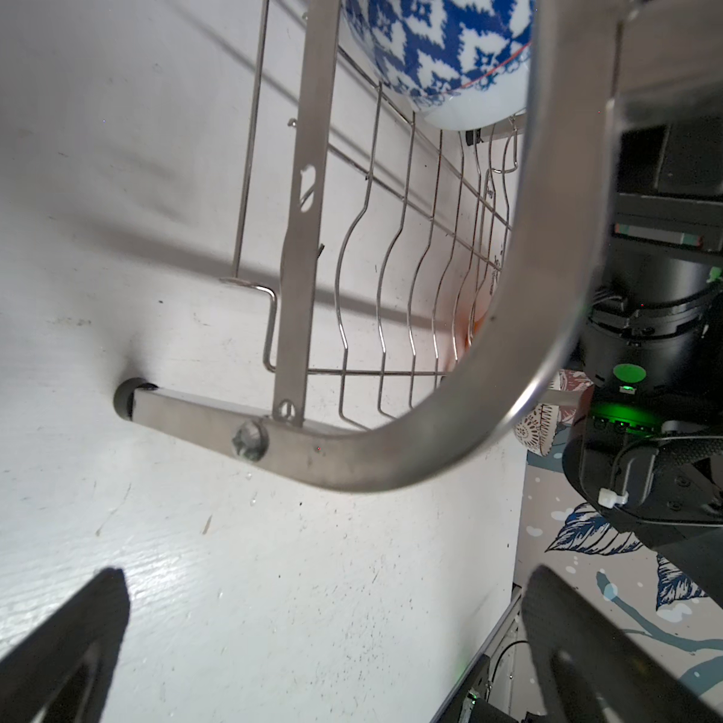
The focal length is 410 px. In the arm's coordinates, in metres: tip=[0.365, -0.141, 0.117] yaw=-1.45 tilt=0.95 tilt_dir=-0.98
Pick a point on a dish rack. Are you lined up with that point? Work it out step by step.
Dish rack: at (644, 53)
Going straight down, the gripper lands at: (112, 479)
Offset right in the image ~ 0.004 m
Offset up in the image ~ 0.093 m
Image right, in the arm's axes = (cos(yaw), sin(yaw)) = (cos(-1.45), sin(-1.45)) = (0.121, -0.993)
Image up, in the arm's axes = (-sin(yaw), cos(yaw)) = (0.993, 0.121)
Move = offset right * image right + offset up * image up = 0.004 * (0.121, -0.993) + 0.093 * (0.993, 0.121) = (0.093, 0.007) m
New position = tip + move = (0.365, -0.141) + (0.093, 0.007) = (0.458, -0.134) m
Distance to move = sqrt(0.093**2 + 0.007**2) = 0.093 m
Lined up (within 0.02 m)? 0.093 >= 0.02, so no
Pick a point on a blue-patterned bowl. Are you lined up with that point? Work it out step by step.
Blue-patterned bowl: at (447, 51)
Going straight down, the gripper lands at: (112, 479)
Offset right in the image ~ 0.072 m
Offset up in the image ~ 0.142 m
Image right, in the arm's axes = (cos(yaw), sin(yaw)) = (cos(-1.45), sin(-1.45)) = (0.121, -0.993)
Image up, in the arm's axes = (-sin(yaw), cos(yaw)) = (0.993, 0.121)
Move = offset right * image right + offset up * image up = 0.072 * (0.121, -0.993) + 0.142 * (0.993, 0.121) = (0.150, -0.054) m
New position = tip + move = (0.365, -0.141) + (0.150, -0.054) = (0.515, -0.195) m
Distance to move = sqrt(0.150**2 + (-0.054)**2) = 0.159 m
Lined up (within 0.02 m)? 0.159 >= 0.02, so no
